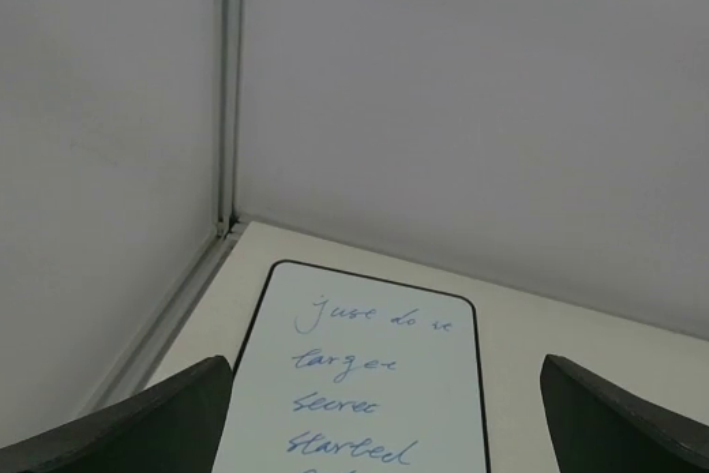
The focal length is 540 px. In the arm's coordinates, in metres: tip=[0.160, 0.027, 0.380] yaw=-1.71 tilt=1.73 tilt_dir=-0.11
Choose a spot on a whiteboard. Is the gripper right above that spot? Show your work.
Whiteboard: pixel (352, 464)
Going straight down, the gripper lands: below the image
Offset right in the image ≈ 0.034 m
Offset up in the image ≈ 0.202 m
Image right, in the arm's axes = (cos(yaw), sin(yaw)) = (cos(-1.71), sin(-1.71)) = (-0.139, -0.990)
Image up, in the arm's axes = (-sin(yaw), cos(yaw)) = (0.990, -0.139)
Move = offset right × image right + offset up × image up = 0.034 × (-0.139, -0.990) + 0.202 × (0.990, -0.139) = (0.195, -0.062) m
Target = tip + move = (0.160, 0.027) + (0.195, -0.062) = (0.355, -0.035) m
Length of the move = √(0.195² + (-0.062)²) = 0.205 m
Lined up (within 0.02 m)? 0.205 ≥ 0.02, so no
